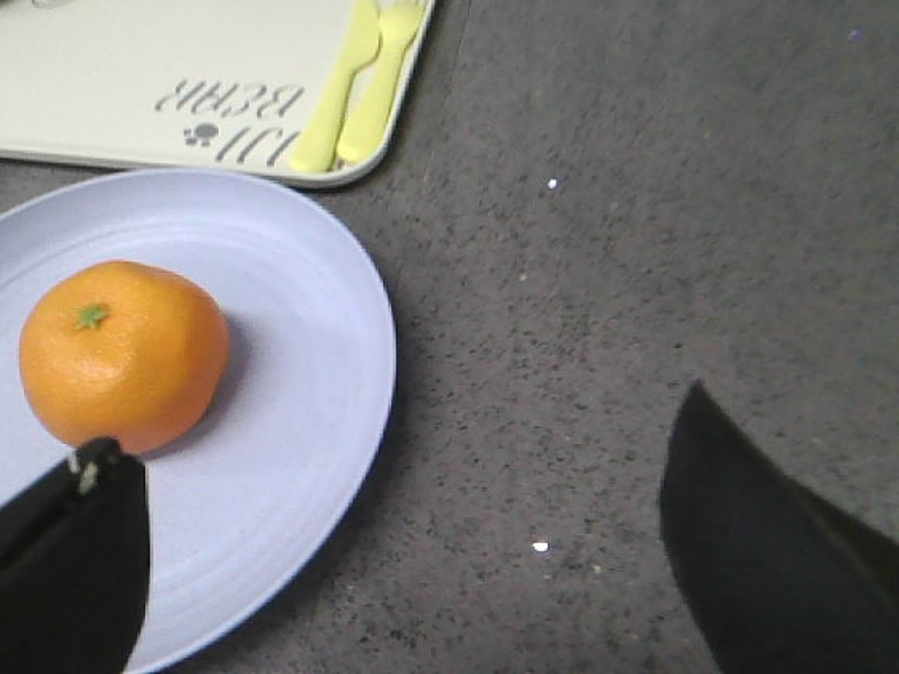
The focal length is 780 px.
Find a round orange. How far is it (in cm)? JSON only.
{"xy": [123, 345], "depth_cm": 27.5}
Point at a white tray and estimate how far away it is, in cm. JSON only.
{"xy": [222, 7], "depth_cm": 51.2}
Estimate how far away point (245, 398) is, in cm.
32.3
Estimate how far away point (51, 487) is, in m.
0.096
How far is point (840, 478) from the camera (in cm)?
27.9
